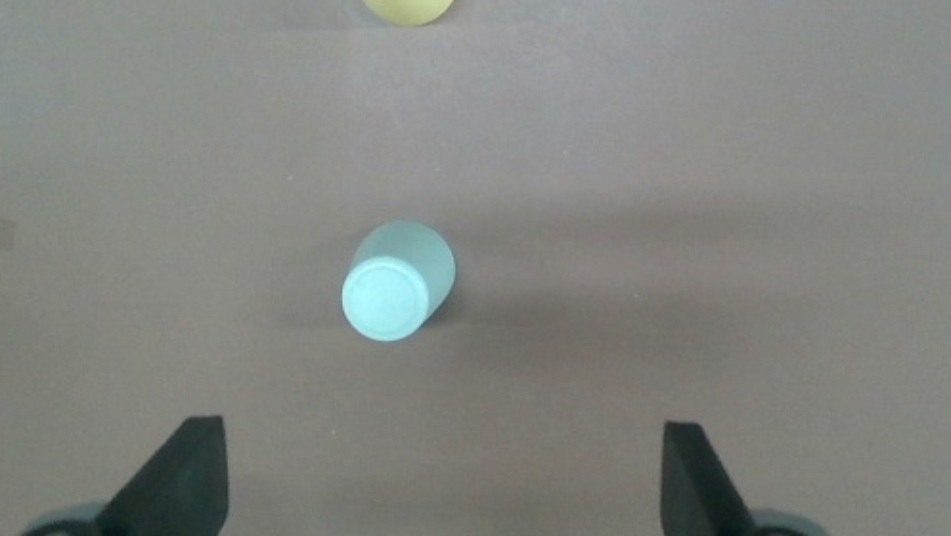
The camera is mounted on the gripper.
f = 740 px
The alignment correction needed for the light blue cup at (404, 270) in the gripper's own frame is 1.8 in to the left and 1.6 in down.
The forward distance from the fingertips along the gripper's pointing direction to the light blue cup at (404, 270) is 12.0 in.
